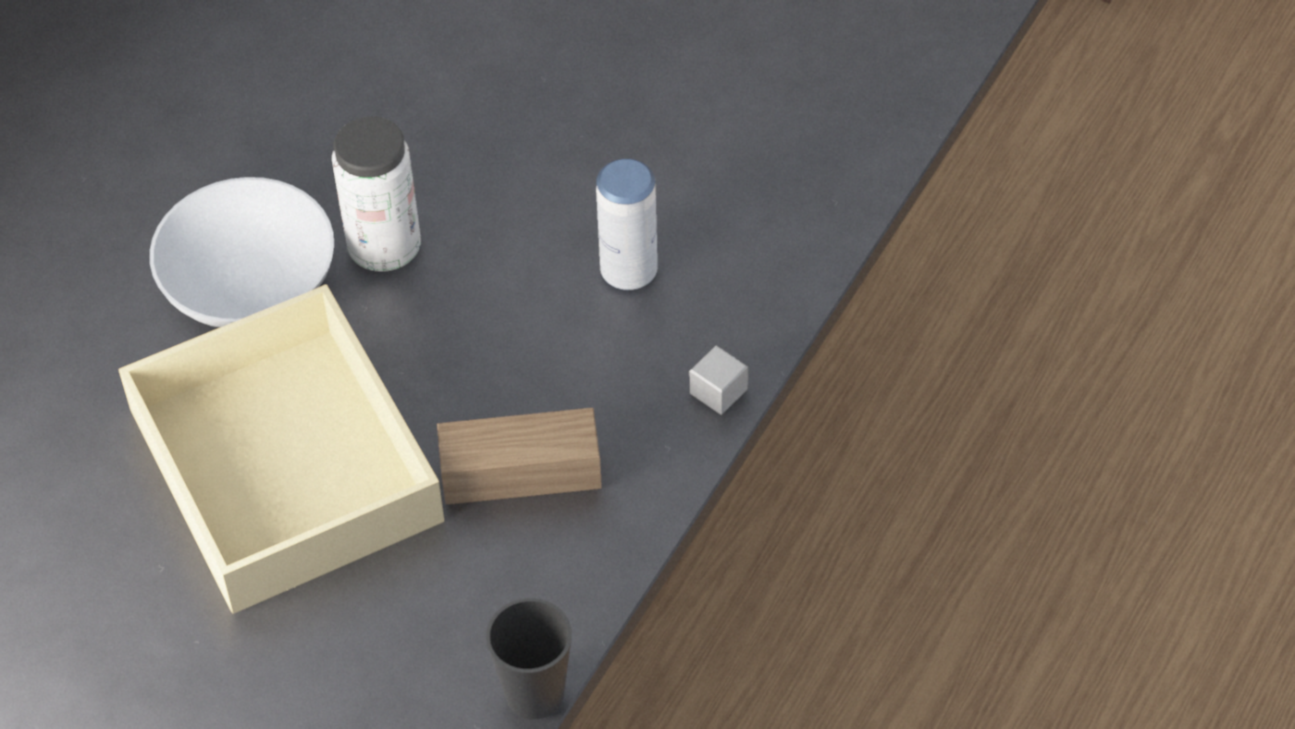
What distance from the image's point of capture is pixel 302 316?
99.45 inches

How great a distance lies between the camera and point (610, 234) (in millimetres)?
2525

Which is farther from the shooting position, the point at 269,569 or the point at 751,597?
the point at 751,597

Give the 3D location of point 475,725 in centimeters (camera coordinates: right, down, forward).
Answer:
(-14.4, 30.3, 232.2)

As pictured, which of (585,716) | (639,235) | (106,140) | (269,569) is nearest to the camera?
(269,569)

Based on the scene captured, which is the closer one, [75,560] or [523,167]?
[75,560]

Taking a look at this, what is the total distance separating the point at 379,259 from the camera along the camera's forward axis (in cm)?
258.6

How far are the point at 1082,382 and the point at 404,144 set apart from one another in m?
1.07

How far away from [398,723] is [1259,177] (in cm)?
157.1

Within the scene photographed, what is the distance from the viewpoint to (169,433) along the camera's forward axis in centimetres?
249.9

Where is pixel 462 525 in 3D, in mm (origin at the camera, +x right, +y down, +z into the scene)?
(-162, 141, 2440)

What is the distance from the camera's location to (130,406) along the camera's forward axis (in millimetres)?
2505

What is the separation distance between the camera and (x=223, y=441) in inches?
98.13

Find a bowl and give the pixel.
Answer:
(240, 249)

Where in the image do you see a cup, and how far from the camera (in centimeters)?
(531, 655), 233.4 centimeters

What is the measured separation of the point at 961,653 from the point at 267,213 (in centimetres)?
94.4

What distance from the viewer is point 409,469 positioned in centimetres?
246.3

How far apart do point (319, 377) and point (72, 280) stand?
268 mm

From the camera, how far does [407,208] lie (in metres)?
2.55
